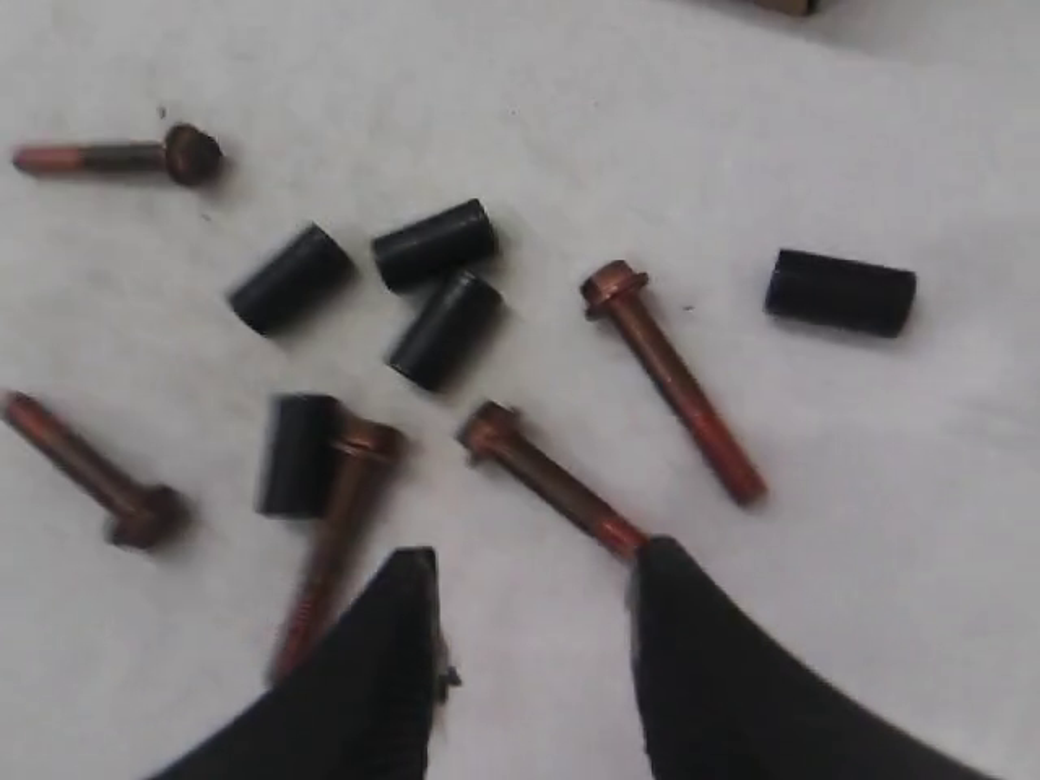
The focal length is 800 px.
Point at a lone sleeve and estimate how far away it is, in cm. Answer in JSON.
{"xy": [842, 293], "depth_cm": 19.3}
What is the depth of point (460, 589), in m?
0.206
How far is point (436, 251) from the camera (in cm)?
21.5
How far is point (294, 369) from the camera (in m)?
0.228
